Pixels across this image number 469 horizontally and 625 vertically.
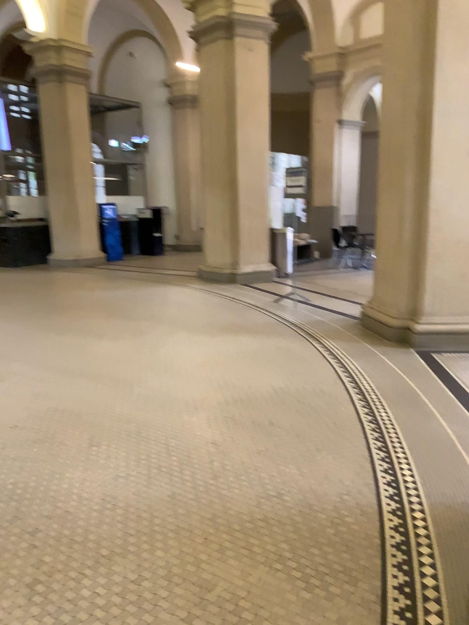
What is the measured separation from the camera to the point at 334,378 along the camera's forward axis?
13.4 ft

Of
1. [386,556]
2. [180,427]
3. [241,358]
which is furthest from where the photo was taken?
[241,358]

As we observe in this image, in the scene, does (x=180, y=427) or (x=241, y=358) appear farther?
(x=241, y=358)

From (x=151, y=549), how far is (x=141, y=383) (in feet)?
6.51

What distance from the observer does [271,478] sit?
2646 mm

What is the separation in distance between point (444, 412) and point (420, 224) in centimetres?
204

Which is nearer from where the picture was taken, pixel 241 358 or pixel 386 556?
pixel 386 556

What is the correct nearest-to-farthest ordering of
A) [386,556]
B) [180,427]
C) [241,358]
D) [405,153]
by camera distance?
[386,556], [180,427], [241,358], [405,153]

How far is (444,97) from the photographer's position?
4.54 m

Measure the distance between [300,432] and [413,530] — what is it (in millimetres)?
1036

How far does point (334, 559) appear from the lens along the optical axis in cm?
205

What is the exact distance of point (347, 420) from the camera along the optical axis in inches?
131

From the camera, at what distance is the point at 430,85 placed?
14.9 feet

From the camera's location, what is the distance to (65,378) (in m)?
4.16

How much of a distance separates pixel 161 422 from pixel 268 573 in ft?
4.95

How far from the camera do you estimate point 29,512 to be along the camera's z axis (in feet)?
7.84

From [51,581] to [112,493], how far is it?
59 cm

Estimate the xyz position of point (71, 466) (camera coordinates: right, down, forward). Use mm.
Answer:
(-884, 836, 2799)

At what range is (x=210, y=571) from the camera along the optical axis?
1999 mm

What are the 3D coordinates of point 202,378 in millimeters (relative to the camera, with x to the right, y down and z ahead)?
(-259, 536, 4121)

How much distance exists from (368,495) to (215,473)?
2.55 feet

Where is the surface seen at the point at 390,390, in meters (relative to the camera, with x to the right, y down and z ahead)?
(1.13, 0.58, 3.80)
